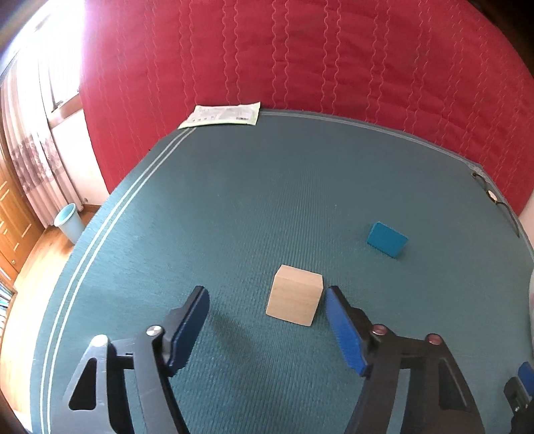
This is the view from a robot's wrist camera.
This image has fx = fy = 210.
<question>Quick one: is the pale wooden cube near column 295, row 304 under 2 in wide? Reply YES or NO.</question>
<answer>YES</answer>
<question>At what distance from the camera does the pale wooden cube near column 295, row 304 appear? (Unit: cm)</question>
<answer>11.5</answer>
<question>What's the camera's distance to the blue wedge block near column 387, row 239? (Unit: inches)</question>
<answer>5.6</answer>
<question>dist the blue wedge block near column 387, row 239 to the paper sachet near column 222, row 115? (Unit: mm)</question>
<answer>342</answer>
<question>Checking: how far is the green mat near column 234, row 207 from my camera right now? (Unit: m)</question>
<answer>0.183</answer>
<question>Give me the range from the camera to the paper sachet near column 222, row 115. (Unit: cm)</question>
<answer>32.9</answer>
